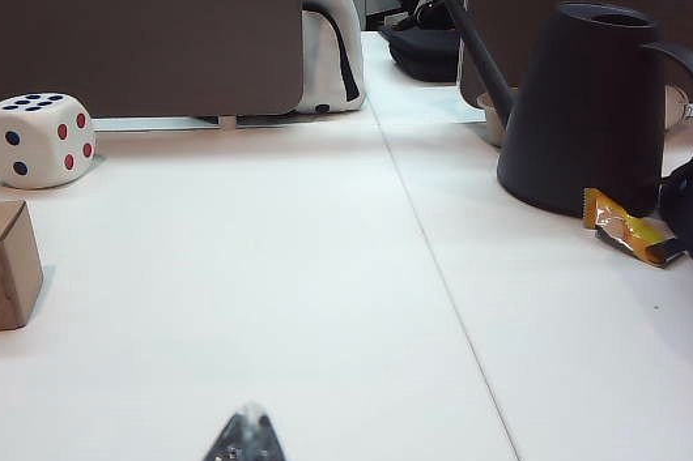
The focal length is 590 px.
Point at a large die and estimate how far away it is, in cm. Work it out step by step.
Position in the image: (38, 137)
Edges: (38, 93), (38, 187)
Apparent size = 187 - 93 = 94 px
Physical size ≈ 10.2 cm
Distance from the camera = focal length · physical size / apparent size = 590 · 10.2 / 94 = 64.0 cm
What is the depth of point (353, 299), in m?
0.424
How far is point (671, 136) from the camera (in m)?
0.720
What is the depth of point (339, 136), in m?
0.755
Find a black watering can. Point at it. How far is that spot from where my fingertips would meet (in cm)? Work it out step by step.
Where the fingertips would meet: pixel (250, 416), depth ≈ 9.6 cm
Black watering can: pixel (583, 120), depth ≈ 51.0 cm
Ahead = object depth - fingertip depth = 51.0 - 9.6 = 41.4 cm
Right of the fingertips ≈ 24.6 cm
Down from the fingertips ≈ -9.2 cm
Total distance = √(ahead² + right² + down²) = √(41.4² + 24.6² + (-9.2)²) = 49.0 cm
